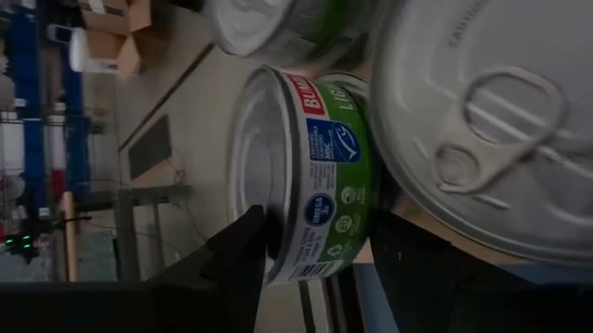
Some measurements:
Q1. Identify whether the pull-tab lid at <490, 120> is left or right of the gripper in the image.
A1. right

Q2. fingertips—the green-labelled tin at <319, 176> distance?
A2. about 0.026 m

